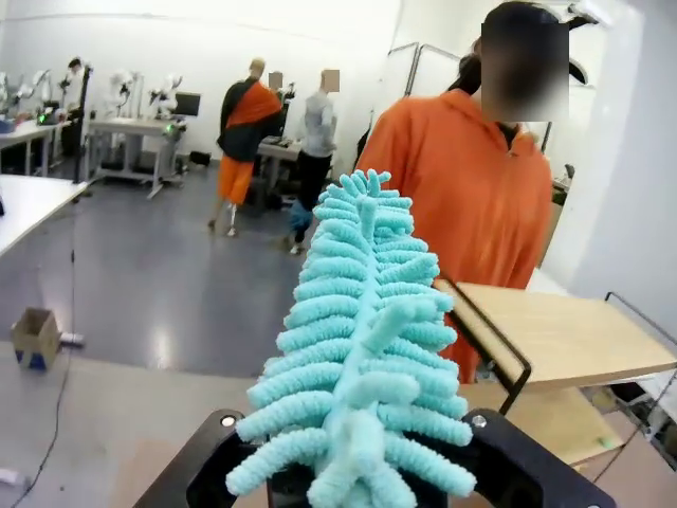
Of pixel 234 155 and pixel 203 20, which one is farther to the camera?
pixel 203 20

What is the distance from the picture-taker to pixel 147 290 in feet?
7.685

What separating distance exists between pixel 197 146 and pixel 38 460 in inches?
178.15

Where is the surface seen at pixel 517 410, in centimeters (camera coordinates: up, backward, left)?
(-23.9, -53.3, -28.3)

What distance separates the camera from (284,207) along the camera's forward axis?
432.4 cm

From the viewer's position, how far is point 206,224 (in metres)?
3.548

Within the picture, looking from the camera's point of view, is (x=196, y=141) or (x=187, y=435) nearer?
(x=187, y=435)

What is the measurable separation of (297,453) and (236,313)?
7.826ft

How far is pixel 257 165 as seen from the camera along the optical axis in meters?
4.298

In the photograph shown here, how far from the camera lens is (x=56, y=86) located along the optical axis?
3.815m

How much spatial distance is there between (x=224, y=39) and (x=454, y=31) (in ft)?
9.841

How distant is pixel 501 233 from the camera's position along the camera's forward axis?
0.730 m

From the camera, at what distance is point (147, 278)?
2.471 meters

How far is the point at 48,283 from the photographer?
2065 millimetres

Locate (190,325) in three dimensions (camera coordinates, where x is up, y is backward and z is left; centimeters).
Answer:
(-39.0, -214.1, 88.3)

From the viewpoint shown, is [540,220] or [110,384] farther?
[110,384]

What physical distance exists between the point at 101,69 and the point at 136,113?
0.969m
